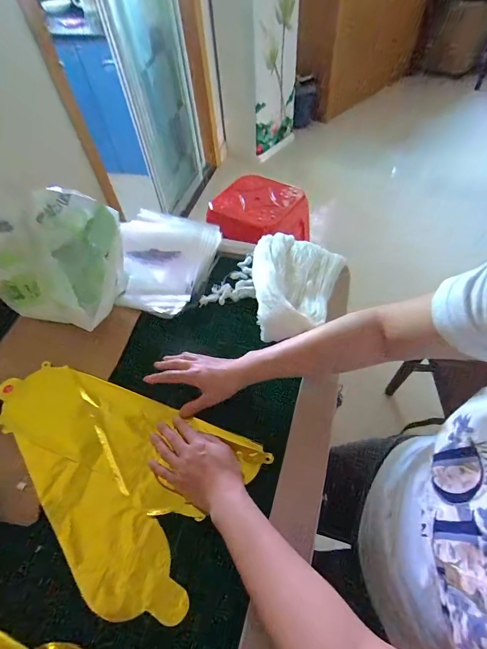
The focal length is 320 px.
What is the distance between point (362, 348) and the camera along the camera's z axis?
431 mm

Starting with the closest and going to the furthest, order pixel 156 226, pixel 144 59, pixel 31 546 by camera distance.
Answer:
pixel 31 546 < pixel 156 226 < pixel 144 59

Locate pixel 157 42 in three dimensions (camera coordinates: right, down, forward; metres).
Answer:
(-0.491, -1.616, 2.156)

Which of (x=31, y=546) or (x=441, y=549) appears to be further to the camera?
(x=31, y=546)

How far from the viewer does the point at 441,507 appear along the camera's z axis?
0.259m

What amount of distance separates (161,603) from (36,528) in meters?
0.198

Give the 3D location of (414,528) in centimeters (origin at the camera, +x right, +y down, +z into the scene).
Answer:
(19.0, 22.9, 32.1)

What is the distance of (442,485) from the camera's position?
269 millimetres

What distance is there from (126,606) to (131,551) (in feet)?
0.179

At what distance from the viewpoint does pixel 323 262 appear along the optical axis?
662mm

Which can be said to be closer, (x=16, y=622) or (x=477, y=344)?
(x=477, y=344)

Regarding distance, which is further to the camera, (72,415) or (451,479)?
(72,415)

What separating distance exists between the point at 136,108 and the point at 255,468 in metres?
2.474

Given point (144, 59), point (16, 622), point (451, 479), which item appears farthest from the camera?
point (144, 59)

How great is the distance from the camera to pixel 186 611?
12.77 inches

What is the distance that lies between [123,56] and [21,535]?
2.336 metres

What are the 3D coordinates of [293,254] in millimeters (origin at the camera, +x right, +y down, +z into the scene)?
(104, -131, 667)

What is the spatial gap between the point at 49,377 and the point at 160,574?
1.159 feet

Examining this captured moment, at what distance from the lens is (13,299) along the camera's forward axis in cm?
64.0

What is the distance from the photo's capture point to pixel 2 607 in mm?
337

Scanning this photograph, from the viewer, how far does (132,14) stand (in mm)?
1890

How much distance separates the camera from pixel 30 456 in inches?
18.04

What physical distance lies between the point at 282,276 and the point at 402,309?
0.803ft
